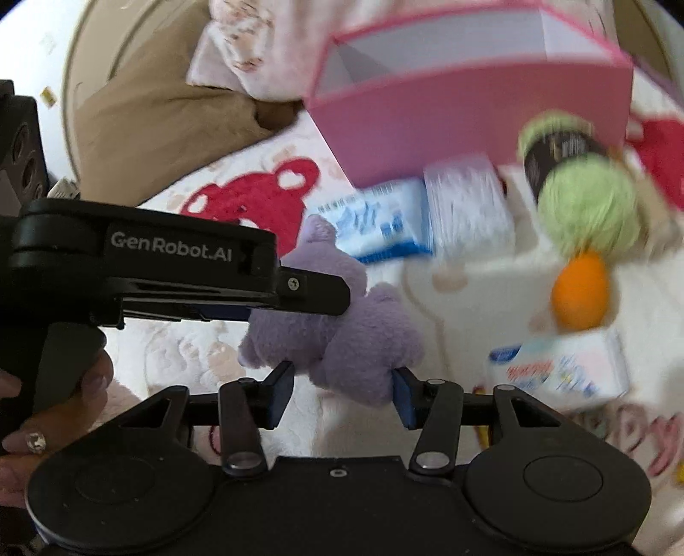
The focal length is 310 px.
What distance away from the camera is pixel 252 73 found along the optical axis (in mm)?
363

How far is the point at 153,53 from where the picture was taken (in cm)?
39.0

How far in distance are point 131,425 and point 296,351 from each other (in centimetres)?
8.9

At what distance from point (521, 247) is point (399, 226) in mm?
92

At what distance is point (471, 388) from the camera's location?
167 millimetres

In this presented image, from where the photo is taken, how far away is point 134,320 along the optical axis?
343mm

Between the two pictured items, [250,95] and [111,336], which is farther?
[250,95]

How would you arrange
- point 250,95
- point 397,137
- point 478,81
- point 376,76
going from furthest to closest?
point 250,95
point 376,76
point 397,137
point 478,81

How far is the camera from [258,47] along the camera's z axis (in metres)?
0.335

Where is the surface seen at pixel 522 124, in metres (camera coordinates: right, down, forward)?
(0.147, -0.136, 0.194)

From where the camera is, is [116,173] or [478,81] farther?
[116,173]

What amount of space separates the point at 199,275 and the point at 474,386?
6.20 inches

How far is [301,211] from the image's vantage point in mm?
316

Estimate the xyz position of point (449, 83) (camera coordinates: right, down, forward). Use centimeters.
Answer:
(7.9, -15.0, 17.7)

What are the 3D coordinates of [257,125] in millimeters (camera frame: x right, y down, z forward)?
(-113, -240, 390)

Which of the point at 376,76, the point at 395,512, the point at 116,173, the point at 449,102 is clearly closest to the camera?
the point at 395,512

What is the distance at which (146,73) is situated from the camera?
1.328 ft

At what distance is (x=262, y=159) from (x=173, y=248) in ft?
1.258

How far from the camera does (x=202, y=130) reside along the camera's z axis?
42.5 centimetres

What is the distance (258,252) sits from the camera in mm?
84

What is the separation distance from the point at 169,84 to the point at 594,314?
0.629 m

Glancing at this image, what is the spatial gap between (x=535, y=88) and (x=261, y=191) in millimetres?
314

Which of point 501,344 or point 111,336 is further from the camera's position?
point 111,336
